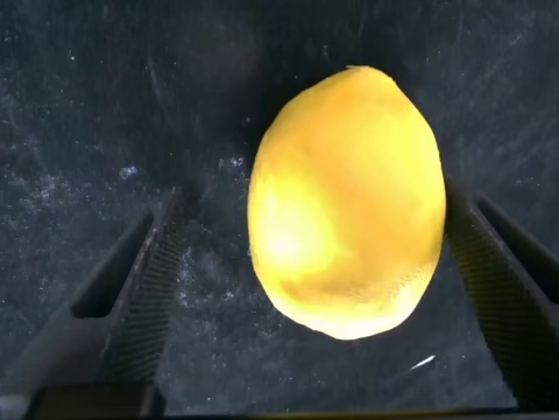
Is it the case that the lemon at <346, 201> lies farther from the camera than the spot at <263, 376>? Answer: no
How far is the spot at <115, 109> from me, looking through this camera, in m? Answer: Somewhere near 0.119 meters.
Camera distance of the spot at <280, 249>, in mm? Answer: About 110 millimeters from the camera.
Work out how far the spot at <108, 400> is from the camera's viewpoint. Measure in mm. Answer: 62 millimeters.
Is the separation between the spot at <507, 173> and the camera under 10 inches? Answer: yes
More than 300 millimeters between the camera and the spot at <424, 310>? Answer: no
